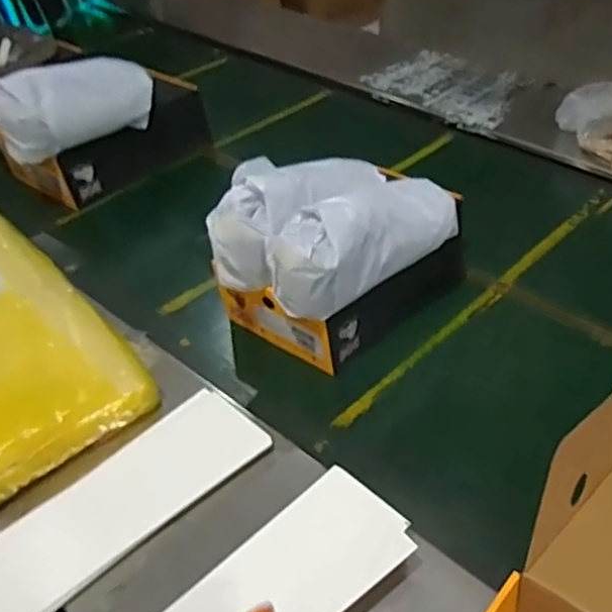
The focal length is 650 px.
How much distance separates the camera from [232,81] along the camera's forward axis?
1.881m

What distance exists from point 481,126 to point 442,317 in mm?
547

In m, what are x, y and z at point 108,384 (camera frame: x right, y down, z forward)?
(-0.219, 0.094, 0.801)

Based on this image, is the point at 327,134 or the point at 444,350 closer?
the point at 444,350

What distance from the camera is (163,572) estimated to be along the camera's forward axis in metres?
0.671

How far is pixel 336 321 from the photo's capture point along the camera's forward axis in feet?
2.692

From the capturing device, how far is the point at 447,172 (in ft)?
4.396

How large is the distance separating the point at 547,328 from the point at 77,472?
0.621 meters

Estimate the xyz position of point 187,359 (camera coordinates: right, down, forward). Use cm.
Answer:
(-15.6, 7.8, 95.3)

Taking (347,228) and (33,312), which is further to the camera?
(33,312)

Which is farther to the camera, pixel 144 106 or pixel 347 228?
pixel 144 106

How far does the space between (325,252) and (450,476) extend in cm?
35.1

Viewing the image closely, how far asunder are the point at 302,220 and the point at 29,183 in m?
0.862

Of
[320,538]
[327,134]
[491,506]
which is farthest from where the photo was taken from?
[327,134]

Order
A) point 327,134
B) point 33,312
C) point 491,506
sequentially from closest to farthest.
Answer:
point 491,506 → point 33,312 → point 327,134

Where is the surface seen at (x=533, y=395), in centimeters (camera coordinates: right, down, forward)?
(31.5, 12.2, 85.1)

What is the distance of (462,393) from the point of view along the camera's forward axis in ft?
2.905

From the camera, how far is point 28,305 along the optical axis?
0.933 metres

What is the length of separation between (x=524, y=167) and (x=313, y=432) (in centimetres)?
78.9

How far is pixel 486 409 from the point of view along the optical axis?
2.847 feet

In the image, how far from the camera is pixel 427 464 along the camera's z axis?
86.7cm

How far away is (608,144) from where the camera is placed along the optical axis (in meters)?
1.153

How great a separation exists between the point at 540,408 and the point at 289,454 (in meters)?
0.350
